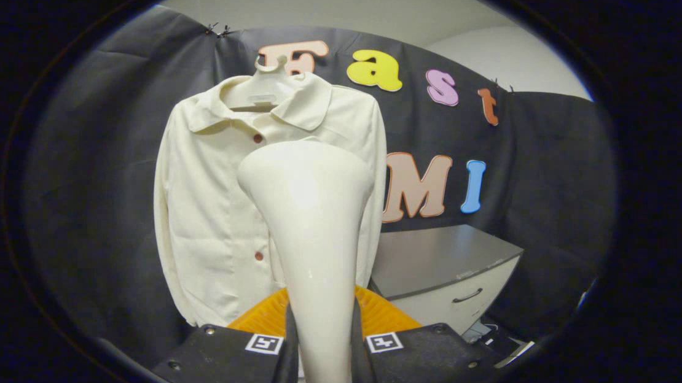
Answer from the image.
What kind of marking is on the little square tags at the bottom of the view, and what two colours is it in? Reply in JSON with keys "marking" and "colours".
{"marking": "blocky square marker pattern", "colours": ["black", "white"]}

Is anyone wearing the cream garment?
No, it is hanging on a hanger.

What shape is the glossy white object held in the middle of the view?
It is long and flared, wide and rounded at the top and narrowing toward the bottom.

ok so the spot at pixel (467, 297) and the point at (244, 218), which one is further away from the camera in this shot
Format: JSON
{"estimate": "spot at pixel (467, 297)"}

